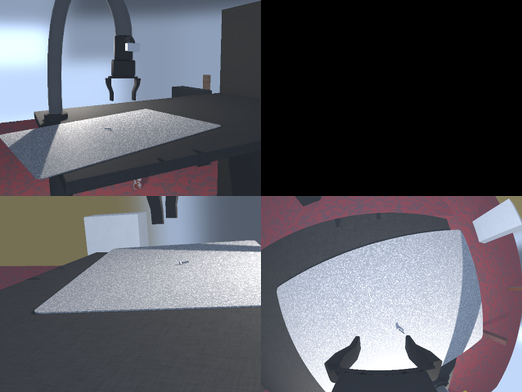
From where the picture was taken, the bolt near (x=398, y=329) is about 244 millimetres away.
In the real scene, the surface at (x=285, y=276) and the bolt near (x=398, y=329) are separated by 337 millimetres, point to point.
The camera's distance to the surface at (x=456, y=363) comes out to 1359 millimetres.
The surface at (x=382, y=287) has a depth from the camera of 242 millimetres.
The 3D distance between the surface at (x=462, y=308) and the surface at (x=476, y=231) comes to 1989 millimetres.
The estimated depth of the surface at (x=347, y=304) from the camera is 232 millimetres.
